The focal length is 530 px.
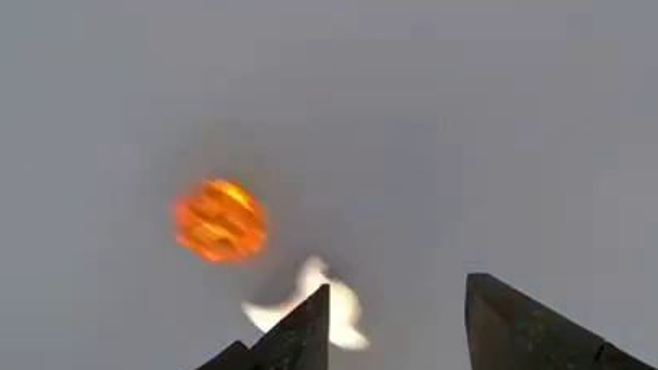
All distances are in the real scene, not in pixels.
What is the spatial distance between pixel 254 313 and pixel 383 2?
0.10 metres

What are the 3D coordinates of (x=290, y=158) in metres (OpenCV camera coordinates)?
(-0.011, -0.007, 0.154)

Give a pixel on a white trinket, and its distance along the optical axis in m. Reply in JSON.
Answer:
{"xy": [342, 305], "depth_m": 0.162}

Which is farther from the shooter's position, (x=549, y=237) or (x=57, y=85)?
(x=549, y=237)

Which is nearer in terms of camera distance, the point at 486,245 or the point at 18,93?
the point at 18,93

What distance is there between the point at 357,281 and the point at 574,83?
0.292 ft

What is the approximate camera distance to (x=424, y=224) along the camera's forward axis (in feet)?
0.53

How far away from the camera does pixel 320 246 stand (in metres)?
0.16

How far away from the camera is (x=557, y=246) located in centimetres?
16.7

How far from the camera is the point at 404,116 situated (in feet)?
0.51

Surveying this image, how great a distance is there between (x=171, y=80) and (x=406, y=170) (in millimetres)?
72

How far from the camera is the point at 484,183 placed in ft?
0.53

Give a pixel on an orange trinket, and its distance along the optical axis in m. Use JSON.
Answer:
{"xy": [219, 222], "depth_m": 0.149}

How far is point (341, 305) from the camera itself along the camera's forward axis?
0.16 meters

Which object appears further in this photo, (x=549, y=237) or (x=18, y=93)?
(x=549, y=237)

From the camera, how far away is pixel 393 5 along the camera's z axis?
150 mm

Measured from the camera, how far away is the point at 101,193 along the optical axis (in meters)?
0.15

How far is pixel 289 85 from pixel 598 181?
0.331 feet

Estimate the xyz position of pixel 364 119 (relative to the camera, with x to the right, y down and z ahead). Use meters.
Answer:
(0.010, -0.019, 0.155)
